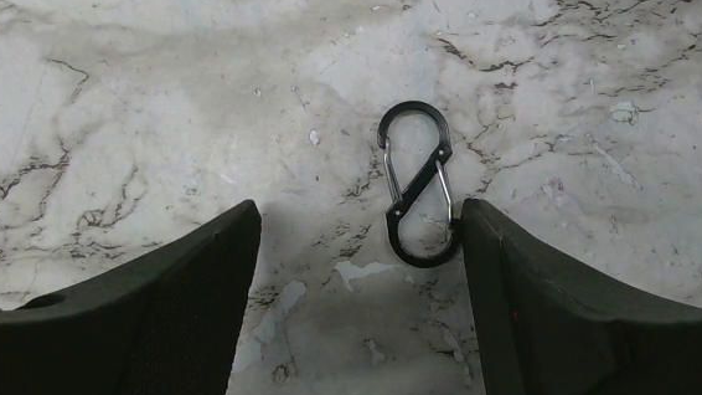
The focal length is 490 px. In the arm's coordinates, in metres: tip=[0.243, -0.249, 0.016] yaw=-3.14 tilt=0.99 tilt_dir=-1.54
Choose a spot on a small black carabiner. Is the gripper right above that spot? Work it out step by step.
Small black carabiner: at (433, 168)
Where the gripper would land: (361, 211)
Offset right in the picture ~ 0.022 m
Offset up in the picture ~ 0.013 m
Picture right, in the arm's axes = (cos(yaw), sin(yaw)) = (cos(-3.14), sin(-3.14)) = (-1.000, -0.002)
Picture up, in the arm's axes = (-sin(yaw), cos(yaw)) = (0.002, -1.000)
Move = offset right * picture right + offset up * picture up = 0.022 * (-1.000, -0.002) + 0.013 * (0.002, -1.000) = (-0.022, -0.013) m
New position = tip + move = (0.243, -0.249) + (-0.022, -0.013) = (0.221, -0.262) m
Distance to move = sqrt((-0.022)**2 + (-0.013)**2) = 0.026 m
Lined up (within 0.02 m)? 0.026 >= 0.02, so no
